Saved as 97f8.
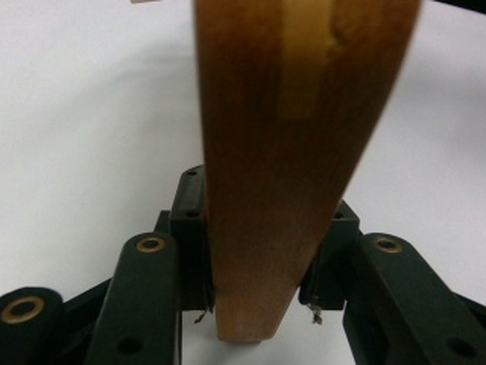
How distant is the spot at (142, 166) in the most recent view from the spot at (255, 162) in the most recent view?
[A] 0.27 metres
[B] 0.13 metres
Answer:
[B] 0.13 metres
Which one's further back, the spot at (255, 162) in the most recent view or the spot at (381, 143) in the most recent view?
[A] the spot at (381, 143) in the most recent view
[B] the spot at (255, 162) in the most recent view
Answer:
[A] the spot at (381, 143) in the most recent view
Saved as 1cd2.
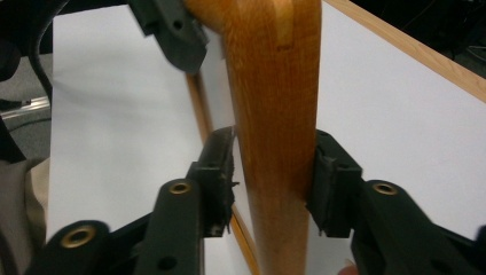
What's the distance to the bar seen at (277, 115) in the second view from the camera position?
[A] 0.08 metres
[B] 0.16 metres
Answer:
[A] 0.08 metres
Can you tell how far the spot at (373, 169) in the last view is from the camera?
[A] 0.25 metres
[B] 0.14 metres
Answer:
[A] 0.25 metres
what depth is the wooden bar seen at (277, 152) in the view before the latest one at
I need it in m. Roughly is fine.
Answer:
0.05 metres
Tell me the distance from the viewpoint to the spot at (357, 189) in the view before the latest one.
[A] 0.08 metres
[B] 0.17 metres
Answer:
[B] 0.17 metres
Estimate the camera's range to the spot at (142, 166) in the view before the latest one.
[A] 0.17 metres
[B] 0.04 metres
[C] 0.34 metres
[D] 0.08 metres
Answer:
[A] 0.17 metres
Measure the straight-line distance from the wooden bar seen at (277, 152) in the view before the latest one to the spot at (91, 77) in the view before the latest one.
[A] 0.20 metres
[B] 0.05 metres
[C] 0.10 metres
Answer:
[A] 0.20 metres
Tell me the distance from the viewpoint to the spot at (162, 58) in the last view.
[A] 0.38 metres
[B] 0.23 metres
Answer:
[A] 0.38 metres
